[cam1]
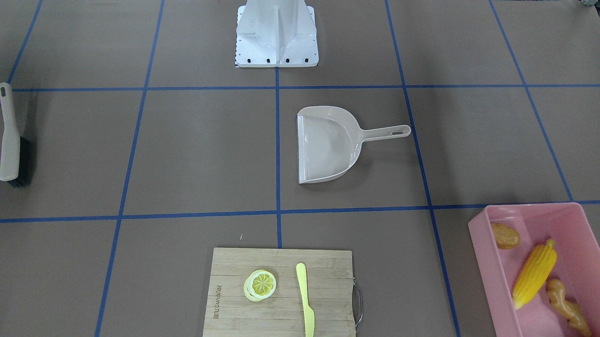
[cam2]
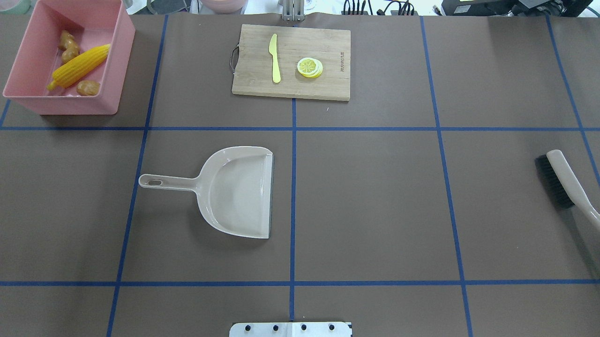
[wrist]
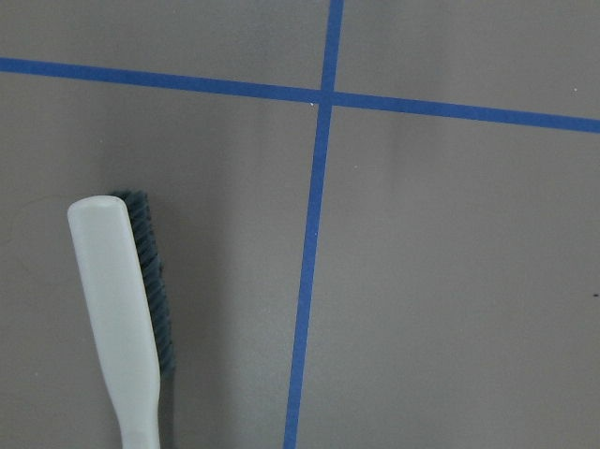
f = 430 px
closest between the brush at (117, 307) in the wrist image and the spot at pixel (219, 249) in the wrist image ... The brush at (117, 307) in the wrist image.
